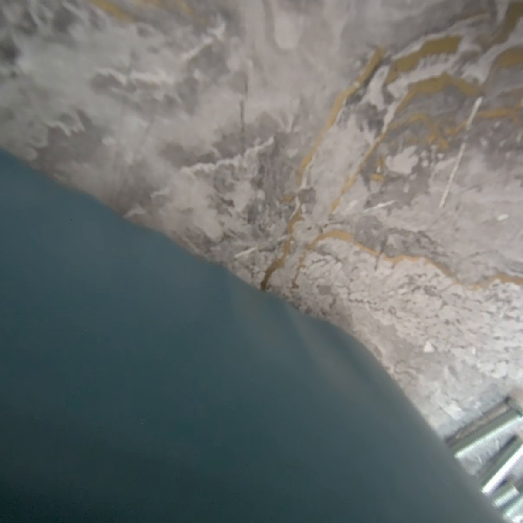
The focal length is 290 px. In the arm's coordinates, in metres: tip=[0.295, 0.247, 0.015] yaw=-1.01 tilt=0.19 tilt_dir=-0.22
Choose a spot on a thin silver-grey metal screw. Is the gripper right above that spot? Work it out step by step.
Thin silver-grey metal screw: pixel (514, 451)
Where the gripper would land: (275, 411)
Offset right in the picture ≈ 0.100 m
Offset up in the picture ≈ -0.029 m
Picture right, in the arm's axes = (cos(yaw), sin(yaw)) = (cos(-1.01), sin(-1.01)) = (0.532, -0.847)
Picture up, in the arm's axes = (-sin(yaw), cos(yaw)) = (0.847, 0.532)
Move = offset right × picture right + offset up × picture up = 0.100 × (0.532, -0.847) + (-0.029) × (0.847, 0.532) = (0.029, -0.100) m
New position = tip + move = (0.295, 0.247) + (0.029, -0.100) = (0.324, 0.147) m
Length of the move = √(0.029² + (-0.100)²) = 0.104 m
Lined up (within 0.02 m)? 0.104 ≥ 0.02, so no
